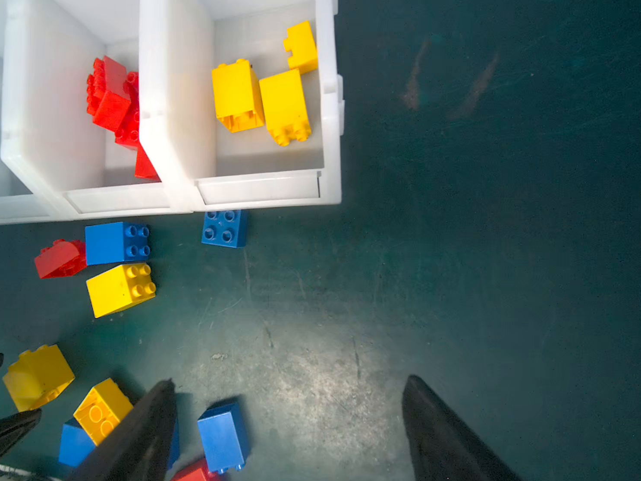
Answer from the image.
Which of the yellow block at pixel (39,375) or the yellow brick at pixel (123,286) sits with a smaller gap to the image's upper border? The yellow brick
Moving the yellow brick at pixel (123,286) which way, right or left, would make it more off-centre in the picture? Left
